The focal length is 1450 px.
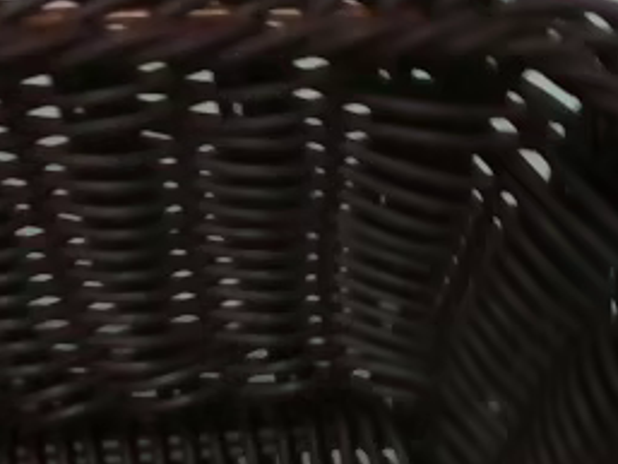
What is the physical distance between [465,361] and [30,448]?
9.7 cm

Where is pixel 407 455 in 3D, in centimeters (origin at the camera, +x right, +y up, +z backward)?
(2.2, -4.9, -31.6)

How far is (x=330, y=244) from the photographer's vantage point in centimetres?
28.5

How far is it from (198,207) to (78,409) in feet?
0.224

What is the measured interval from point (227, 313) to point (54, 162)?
5.8 centimetres

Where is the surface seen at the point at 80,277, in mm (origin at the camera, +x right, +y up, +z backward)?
(-45, -9, -289)

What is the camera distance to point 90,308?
0.975 ft

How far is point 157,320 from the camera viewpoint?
0.993 feet

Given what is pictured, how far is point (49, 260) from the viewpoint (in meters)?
0.283

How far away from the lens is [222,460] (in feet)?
1.040

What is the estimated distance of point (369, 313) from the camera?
302mm

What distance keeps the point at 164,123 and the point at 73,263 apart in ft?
0.149

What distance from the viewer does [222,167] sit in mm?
263

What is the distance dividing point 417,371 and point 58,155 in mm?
95

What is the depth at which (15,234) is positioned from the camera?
27.7cm

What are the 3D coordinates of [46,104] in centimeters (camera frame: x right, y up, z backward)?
(-4.4, 2.2, -25.1)

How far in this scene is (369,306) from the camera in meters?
0.301
